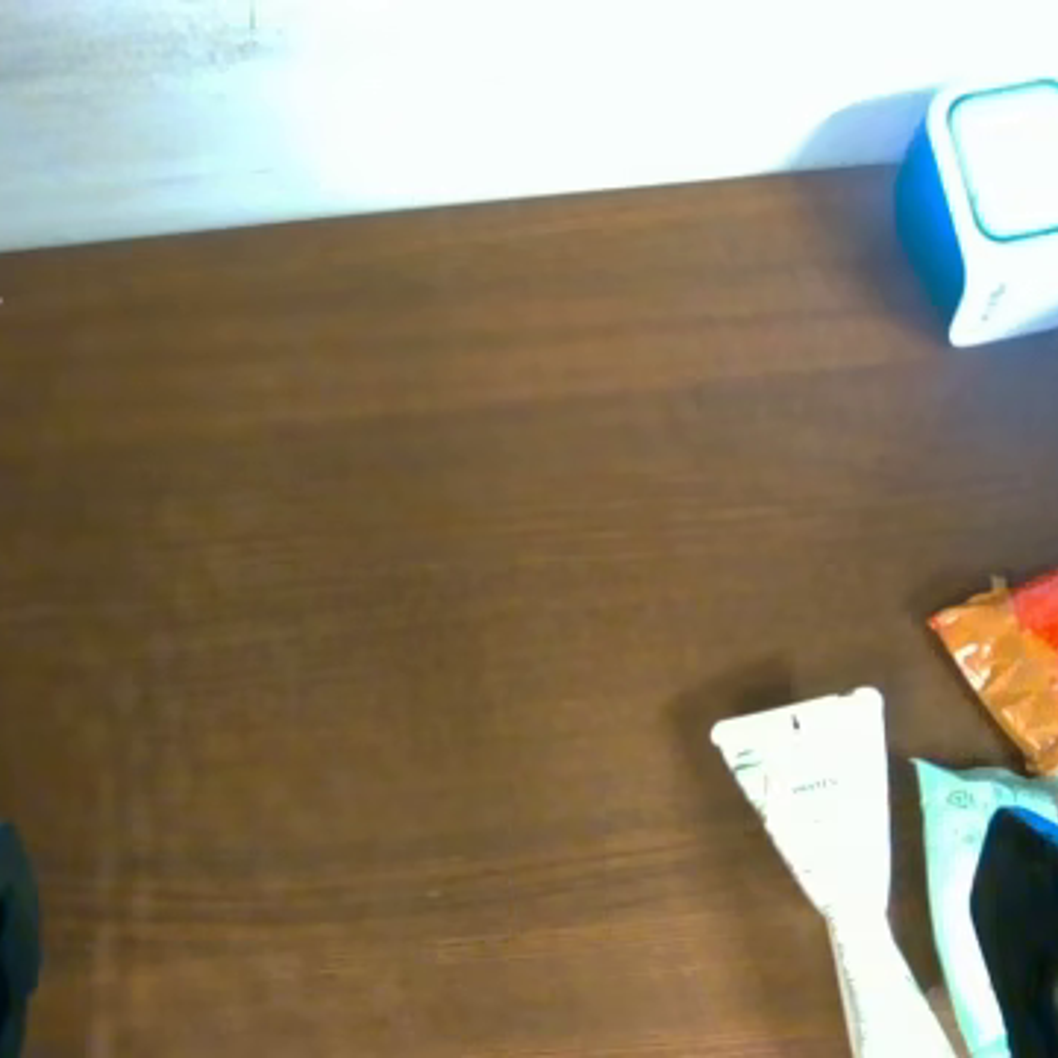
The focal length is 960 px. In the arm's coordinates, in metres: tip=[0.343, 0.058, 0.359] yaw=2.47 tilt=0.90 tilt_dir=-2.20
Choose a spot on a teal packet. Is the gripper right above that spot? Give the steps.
Teal packet: pixel (962, 794)
Going straight down, the gripper lands at: (548, 955)
Error right in the picture ~ 0.189 m
Error up in the picture ~ 0.068 m
Picture right, in the arm's axes = (cos(yaw), sin(yaw)) = (cos(2.47), sin(2.47)) = (-0.783, 0.622)
Picture up, in the arm's axes = (-sin(yaw), cos(yaw)) = (-0.622, -0.783)
Move = error right * picture right + error up * picture up = 0.189 * (-0.783, 0.622) + 0.068 * (-0.622, -0.783) = (-0.190, 0.064) m
New position = tip + move = (0.343, 0.058) + (-0.190, 0.064) = (0.153, 0.122) m
Length of the move = sqrt((-0.190)**2 + 0.064**2) = 0.200 m
Lined up (within 0.02 m)? 0.200 >= 0.02, so no
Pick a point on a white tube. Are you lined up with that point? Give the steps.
White tube: pixel (806, 750)
Going straight down, the gripper lands at: (548, 955)
Error right in the picture ~ 0.119 m
Error up in the picture ~ 0.087 m
Picture right, in the arm's axes = (cos(yaw), sin(yaw)) = (cos(2.47), sin(2.47)) = (-0.783, 0.622)
Picture up, in the arm's axes = (-sin(yaw), cos(yaw)) = (-0.622, -0.783)
Move = error right * picture right + error up * picture up = 0.119 * (-0.783, 0.622) + 0.087 * (-0.622, -0.783) = (-0.147, 0.006) m
New position = tip + move = (0.343, 0.058) + (-0.147, 0.006) = (0.196, 0.064) m
Length of the move = sqrt((-0.147)**2 + 0.006**2) = 0.147 m
Lined up (within 0.02 m)? 0.147 >= 0.02, so no
